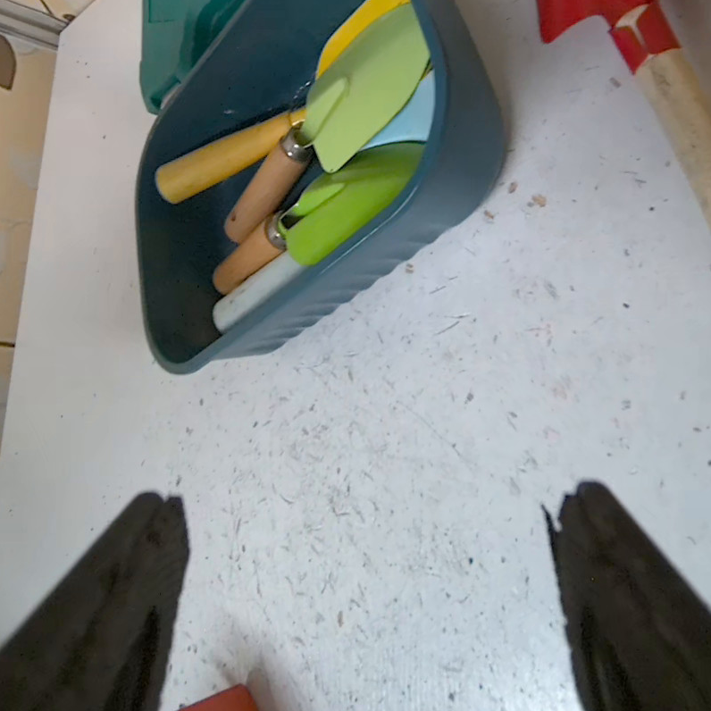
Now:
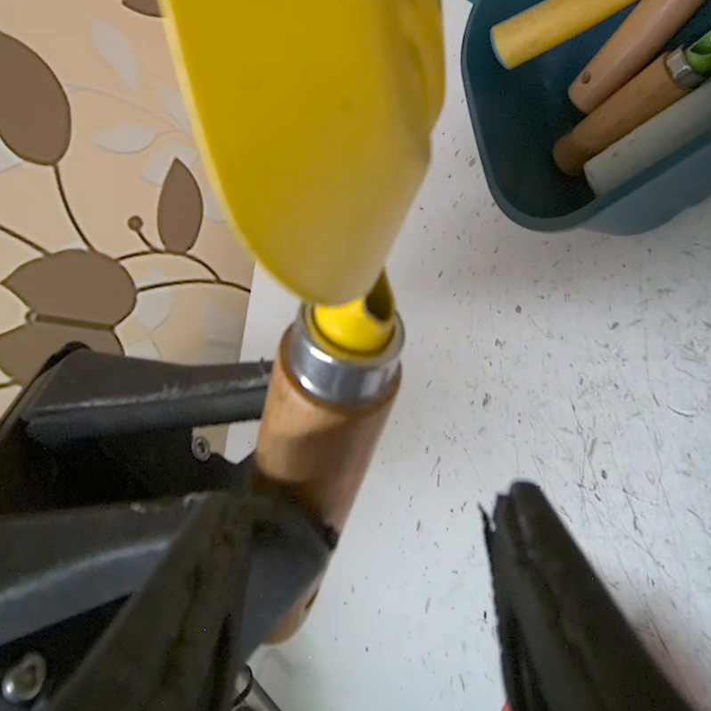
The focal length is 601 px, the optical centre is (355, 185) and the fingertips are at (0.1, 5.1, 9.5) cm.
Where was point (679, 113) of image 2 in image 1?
[272, 272]
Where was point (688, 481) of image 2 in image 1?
[287, 555]
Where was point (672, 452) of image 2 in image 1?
[280, 531]
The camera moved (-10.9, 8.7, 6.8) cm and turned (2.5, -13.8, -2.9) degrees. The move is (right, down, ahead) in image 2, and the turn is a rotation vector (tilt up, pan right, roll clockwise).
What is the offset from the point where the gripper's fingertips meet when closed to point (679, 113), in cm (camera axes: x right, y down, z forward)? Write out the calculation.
Match in image 1: (272, 272)
Lens distortion: small
With the camera's turn undone = (272, 272) rotated by (-2.5, 13.8, 2.9) degrees = (412, 298)
Shift in x = 412 - 679 = -267 px
Pixels from centre = 412 - 355 = 57 px
Depth = (focal length * move right - pixels from centre * move ahead) / shift = (601 * (-10.9) - 57 * 6.8) / (-267) = (-6550.9 - 387.6) / (-267) = -6938.5 / (-267) = 26.0 cm
Right of the camera: about 14.0 cm
Down from the camera: about -2.9 cm
Offset = (right, down, depth) - fingertips = (14.0, -2.9, 26.0) - (0.1, 5.1, 9.5) = (13.9, -8.0, 16.5) cm
Is that point where the fingertips would close? no
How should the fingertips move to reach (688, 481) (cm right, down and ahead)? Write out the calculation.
Match in image 1: (287, 555)
Lens distortion: small
With the camera's turn undone = (287, 555) rotated by (-2.5, 13.8, 2.9) degrees = (413, 591)
Shift in x = 413 - 688 = -275 px
Pixels from centre = 413 - 355 = 58 px
Depth = (focal length * move right - pixels from centre * move ahead) / shift = (601 * (-10.9) - 58 * 6.8) / (-275) = (-6550.9 - 394.4) / (-275) = -6945.3 / (-275) = 25.3 cm
Right of the camera: about 14.1 cm
Down from the camera: about 11.6 cm
Offset = (right, down, depth) - fingertips = (14.1, 11.6, 25.3) - (0.1, 5.1, 9.5) = (14.0, 6.5, 15.8) cm
Is that point where the fingertips would close? no
